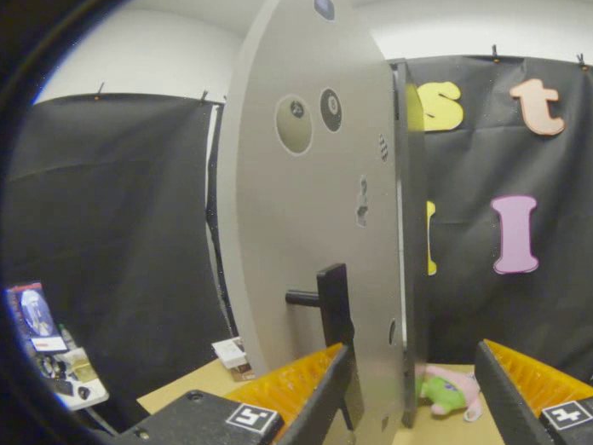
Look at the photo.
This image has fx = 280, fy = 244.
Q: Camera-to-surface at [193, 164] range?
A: 52.2in.
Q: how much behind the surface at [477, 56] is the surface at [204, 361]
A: 17.1in.
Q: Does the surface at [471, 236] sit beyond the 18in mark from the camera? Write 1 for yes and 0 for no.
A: 1
